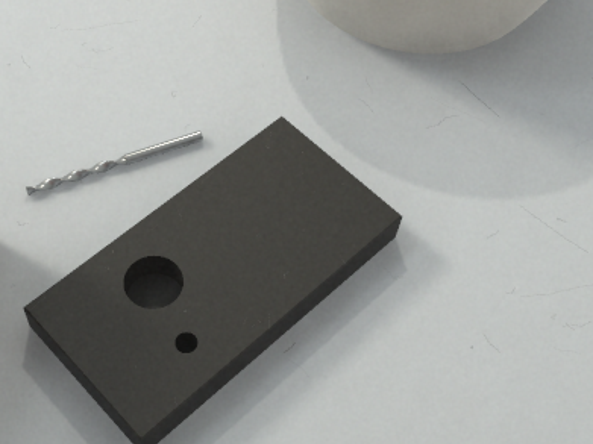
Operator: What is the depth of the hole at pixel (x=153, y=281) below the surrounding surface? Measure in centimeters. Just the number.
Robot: 1.1
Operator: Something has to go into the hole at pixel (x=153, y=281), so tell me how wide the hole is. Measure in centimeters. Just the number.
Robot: 1.8
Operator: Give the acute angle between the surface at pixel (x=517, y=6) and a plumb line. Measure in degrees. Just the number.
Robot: 12
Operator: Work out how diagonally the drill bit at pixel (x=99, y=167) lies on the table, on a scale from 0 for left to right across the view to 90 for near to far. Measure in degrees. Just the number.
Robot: 25
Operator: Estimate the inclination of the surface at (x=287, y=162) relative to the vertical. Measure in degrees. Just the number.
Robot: 90
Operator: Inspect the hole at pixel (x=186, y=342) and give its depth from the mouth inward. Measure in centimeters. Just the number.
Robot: 1.0
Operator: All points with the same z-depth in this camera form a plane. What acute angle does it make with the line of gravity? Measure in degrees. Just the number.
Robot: 58
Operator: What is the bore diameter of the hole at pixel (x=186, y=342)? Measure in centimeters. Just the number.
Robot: 0.7
